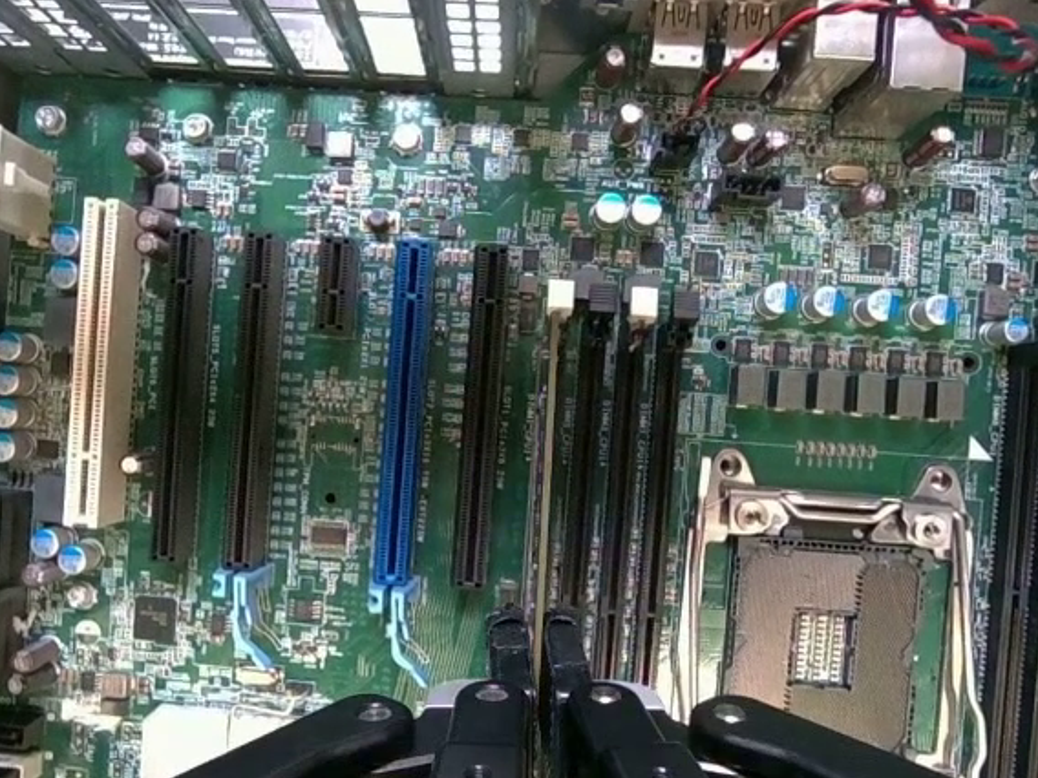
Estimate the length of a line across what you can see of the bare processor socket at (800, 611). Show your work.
Physical span ≈ 7.6 cm
Edges: (682, 603), (971, 623)
Span in pixels = √((971 - 682)² + (623 - 603)²) = 290 px
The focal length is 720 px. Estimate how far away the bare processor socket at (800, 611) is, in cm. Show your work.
Distance from the camera = focal length × physical span / span in pixels = 720 × 7.6 / 290 = 18.9 cm
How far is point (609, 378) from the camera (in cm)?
19.2
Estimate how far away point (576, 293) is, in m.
0.184
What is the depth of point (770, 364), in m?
0.191
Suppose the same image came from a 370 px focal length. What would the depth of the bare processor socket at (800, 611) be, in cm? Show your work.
Distance from the camera = focal length × physical span / span in pixels = 370 × 7.6 / 290 = 9.7 cm
